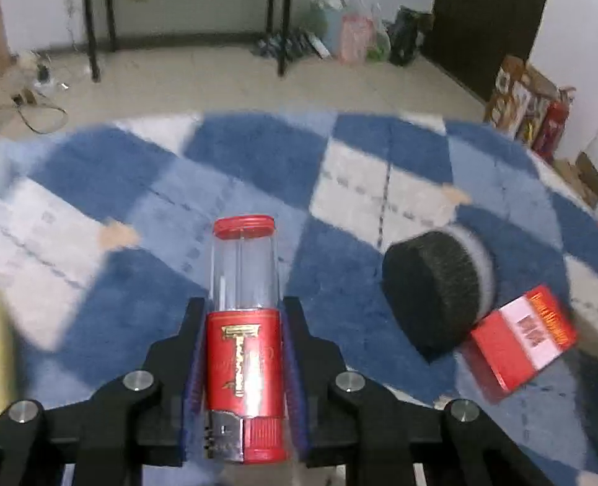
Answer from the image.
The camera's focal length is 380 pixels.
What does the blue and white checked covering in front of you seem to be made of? It seems to be made of fabric.
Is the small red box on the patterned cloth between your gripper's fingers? No, it's off to the right.
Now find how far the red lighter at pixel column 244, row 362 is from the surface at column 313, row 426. The distance is about 3.6 centimeters.
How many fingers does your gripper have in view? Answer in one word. Two
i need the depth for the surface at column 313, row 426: About 7.1 centimeters from the camera.
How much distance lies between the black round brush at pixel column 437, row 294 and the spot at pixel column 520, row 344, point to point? I'd say 8.8 centimeters.
